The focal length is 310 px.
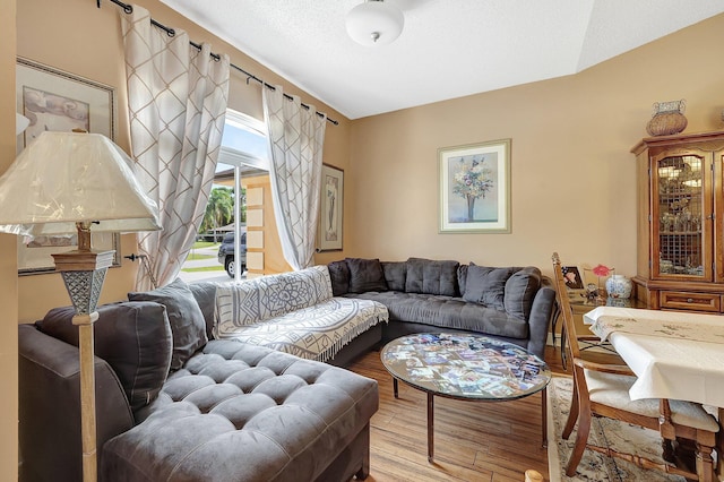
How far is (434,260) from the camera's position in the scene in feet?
12.4

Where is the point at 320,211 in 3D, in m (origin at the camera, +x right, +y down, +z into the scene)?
(-0.52, -0.37, 3.83)

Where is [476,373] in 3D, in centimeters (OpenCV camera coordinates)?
(64, 74, 170)

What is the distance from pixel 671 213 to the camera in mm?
2582

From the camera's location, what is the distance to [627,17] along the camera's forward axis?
2412 millimetres

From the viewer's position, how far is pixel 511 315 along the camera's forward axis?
8.87 feet

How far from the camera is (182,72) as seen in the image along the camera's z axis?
213cm

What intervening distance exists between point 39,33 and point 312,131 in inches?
87.5

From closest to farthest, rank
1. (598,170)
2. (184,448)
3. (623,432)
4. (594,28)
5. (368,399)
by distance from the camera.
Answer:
(184,448) < (368,399) < (623,432) < (594,28) < (598,170)

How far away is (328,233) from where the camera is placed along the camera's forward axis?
396 cm

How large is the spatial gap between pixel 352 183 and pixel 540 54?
255 centimetres

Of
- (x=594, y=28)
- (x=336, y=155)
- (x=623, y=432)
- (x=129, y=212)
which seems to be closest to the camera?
(x=129, y=212)

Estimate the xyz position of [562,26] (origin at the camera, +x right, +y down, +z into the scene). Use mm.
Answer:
(1583, -1690, 2420)

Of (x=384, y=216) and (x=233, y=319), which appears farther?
(x=384, y=216)

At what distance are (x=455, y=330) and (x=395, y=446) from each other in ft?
4.55

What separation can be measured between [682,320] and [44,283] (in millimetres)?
3319

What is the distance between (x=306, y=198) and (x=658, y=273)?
3.30 metres

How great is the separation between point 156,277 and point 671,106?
421 centimetres

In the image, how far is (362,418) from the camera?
1396mm

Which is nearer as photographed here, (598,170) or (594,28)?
(594,28)

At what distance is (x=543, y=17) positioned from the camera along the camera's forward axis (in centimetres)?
231

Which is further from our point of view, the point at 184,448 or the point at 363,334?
the point at 363,334

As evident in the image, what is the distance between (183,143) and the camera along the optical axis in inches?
84.7
